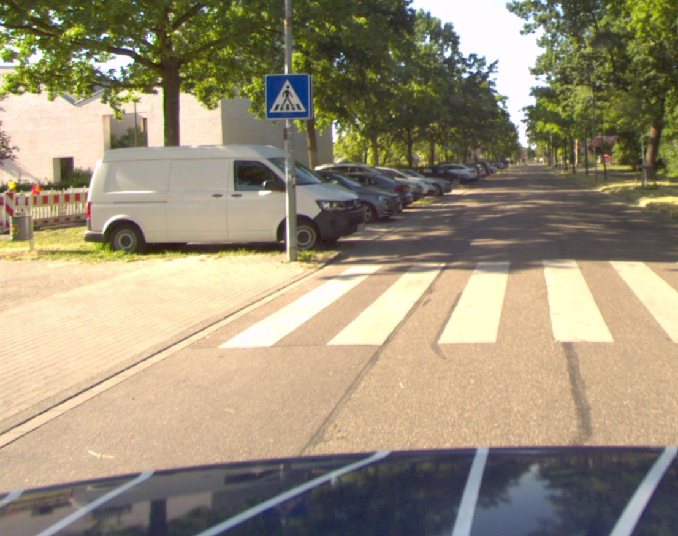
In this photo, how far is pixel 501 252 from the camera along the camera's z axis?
10.0m

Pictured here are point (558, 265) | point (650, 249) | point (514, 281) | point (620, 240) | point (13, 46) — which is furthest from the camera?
point (13, 46)

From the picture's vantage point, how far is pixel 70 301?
8.95 m

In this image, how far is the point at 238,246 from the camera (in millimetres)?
11255

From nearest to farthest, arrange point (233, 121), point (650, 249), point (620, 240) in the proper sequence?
point (650, 249)
point (620, 240)
point (233, 121)

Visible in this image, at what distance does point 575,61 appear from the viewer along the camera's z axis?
26552mm

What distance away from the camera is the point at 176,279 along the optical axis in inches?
386

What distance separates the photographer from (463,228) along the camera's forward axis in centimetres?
1421

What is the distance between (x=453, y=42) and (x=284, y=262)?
54.2 metres

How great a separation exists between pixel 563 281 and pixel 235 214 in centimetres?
632

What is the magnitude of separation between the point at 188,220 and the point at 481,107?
173 ft

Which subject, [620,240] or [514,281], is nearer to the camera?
[514,281]

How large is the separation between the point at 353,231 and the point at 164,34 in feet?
32.0

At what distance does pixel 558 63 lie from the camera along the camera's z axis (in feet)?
89.9

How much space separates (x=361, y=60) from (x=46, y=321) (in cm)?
1908

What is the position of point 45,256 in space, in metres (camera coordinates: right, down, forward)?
(-5.53, -0.39, 13.11)

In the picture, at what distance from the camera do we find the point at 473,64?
57737 millimetres

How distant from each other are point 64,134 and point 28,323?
47.6m

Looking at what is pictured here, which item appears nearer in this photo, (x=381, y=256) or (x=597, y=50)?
(x=381, y=256)

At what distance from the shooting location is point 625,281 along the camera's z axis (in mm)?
7063

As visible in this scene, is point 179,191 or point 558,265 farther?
point 179,191

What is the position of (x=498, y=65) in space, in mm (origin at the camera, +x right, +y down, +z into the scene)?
(16594, -20998, 54377)

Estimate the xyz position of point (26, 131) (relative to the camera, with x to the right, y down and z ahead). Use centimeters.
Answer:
(-2443, -1163, 5255)
